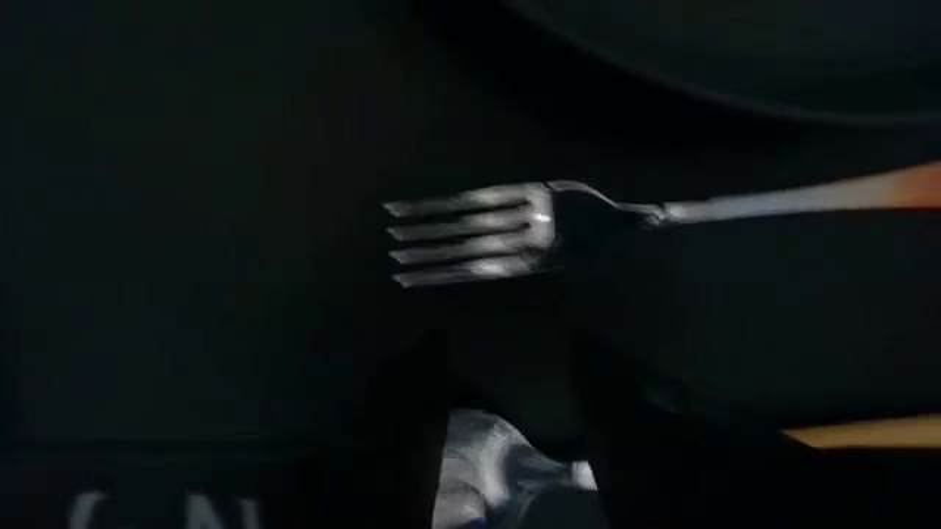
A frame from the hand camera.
Compared with the jaws, is the fork located at [471, 234] on the left or the right? Left
How far ahead along the tool axis is the orange handle located at [868, 431] from the TCP? [mm] Roughly is fine. 12 mm
How far back from the lens is the fork located at [471, 234]? [mm] Roughly is fine. 119 mm
What lateral offset do the fingertips have to make up to be aligned with the orange handle located at [868, 431]? [mm] Roughly is fine. 100 mm to the right
State the up/down offset of the orange handle located at [868, 431] from the gripper's pointing line in the gripper's frame. [mm] Roughly is fine. 32 mm down
